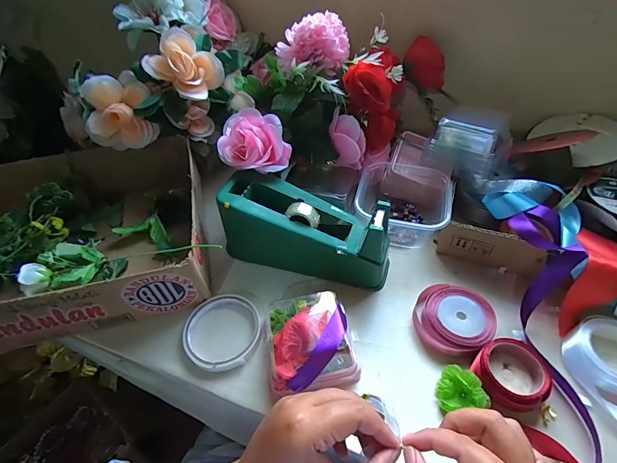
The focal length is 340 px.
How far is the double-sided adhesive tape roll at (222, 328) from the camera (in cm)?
38.2
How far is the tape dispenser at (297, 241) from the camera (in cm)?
41.3
